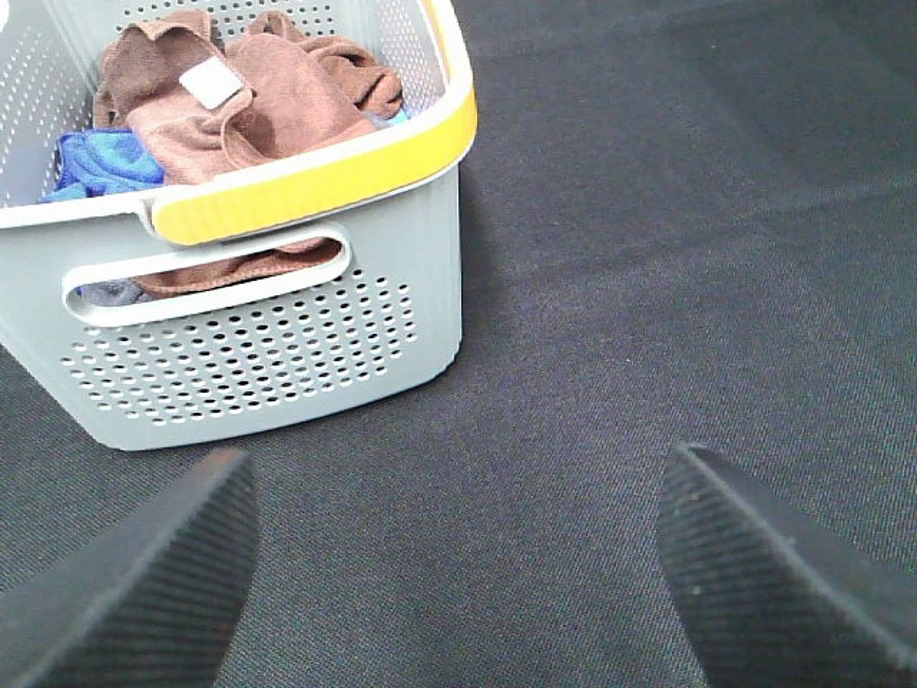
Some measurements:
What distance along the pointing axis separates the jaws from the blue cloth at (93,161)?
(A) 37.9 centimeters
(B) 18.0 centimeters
A
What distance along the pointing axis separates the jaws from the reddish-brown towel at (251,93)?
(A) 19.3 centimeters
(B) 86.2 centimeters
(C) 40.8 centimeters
C
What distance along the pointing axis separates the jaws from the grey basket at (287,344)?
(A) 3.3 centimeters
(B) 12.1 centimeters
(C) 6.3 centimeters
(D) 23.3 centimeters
D
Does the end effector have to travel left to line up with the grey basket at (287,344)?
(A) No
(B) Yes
B
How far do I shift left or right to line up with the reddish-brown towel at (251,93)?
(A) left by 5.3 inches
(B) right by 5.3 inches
A
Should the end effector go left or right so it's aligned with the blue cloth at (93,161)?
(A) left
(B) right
A
